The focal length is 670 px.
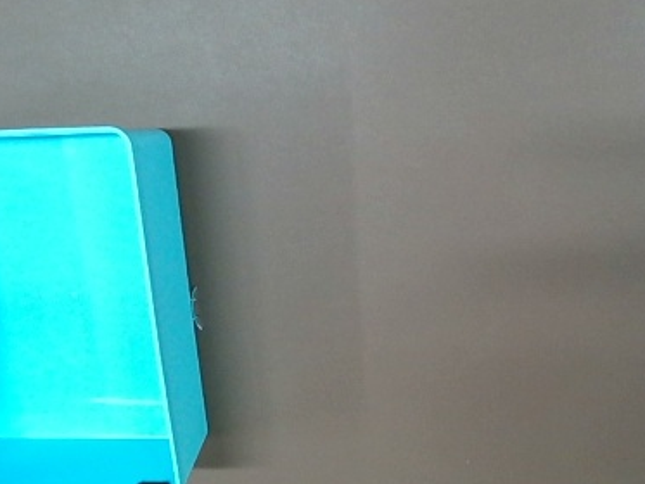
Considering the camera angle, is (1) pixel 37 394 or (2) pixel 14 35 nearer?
(2) pixel 14 35

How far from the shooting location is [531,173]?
56.5 cm

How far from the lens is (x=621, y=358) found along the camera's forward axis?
0.590m

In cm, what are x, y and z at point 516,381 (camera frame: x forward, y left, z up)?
(61.2, -18.3, -13.2)

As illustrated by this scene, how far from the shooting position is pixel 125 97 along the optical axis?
610 millimetres

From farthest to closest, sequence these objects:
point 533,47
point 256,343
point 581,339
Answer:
1. point 256,343
2. point 581,339
3. point 533,47

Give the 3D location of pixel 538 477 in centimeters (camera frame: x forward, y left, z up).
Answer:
(63.1, -21.3, -23.4)

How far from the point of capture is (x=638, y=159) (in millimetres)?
547

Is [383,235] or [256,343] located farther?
[256,343]

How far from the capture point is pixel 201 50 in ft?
1.933

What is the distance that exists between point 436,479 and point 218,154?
37.5cm

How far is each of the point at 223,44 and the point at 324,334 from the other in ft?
0.886

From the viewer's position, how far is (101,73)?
0.608m

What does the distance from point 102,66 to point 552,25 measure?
1.248 ft

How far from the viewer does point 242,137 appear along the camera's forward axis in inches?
23.65

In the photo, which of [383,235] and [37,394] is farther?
[37,394]

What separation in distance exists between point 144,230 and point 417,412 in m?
0.301

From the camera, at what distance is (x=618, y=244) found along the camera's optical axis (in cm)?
56.6

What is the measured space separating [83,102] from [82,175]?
64 mm

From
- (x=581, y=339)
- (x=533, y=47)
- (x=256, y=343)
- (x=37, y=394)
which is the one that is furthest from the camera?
(x=37, y=394)

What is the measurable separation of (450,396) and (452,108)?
0.269 meters

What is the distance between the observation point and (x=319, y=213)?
605 mm

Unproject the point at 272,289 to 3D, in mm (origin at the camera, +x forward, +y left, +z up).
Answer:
(630, 45, -44)
